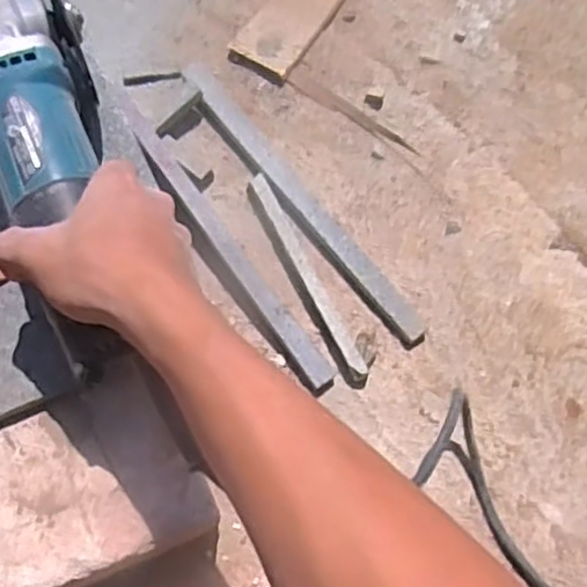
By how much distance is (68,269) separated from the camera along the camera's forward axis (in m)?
0.338

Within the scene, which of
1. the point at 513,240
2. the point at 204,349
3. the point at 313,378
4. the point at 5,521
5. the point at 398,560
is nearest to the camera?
the point at 398,560

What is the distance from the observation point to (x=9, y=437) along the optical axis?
1.423ft

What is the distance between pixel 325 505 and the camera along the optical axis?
258mm

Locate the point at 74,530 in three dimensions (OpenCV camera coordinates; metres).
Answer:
(-0.126, 0.137, 0.417)

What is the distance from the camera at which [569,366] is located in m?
0.564

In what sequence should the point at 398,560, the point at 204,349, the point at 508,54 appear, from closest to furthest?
the point at 398,560, the point at 204,349, the point at 508,54

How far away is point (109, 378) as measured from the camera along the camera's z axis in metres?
0.439

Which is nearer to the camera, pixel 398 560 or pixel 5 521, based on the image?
pixel 398 560

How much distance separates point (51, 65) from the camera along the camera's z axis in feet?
1.369

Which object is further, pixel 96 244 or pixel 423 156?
pixel 423 156

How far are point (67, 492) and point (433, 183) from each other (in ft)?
1.232

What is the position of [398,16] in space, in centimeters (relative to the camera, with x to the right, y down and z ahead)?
(9.4, -24.8, 67.5)

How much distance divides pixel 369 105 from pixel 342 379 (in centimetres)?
24.3

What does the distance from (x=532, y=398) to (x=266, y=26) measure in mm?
388

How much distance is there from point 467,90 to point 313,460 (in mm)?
470

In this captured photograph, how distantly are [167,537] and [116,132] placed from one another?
265mm

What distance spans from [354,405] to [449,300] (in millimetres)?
113

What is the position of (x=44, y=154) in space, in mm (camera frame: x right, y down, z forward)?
(-136, -76, 398)

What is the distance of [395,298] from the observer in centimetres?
56.8

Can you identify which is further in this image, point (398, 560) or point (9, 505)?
point (9, 505)

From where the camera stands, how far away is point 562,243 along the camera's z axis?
1.975 feet

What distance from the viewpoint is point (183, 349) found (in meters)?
0.303
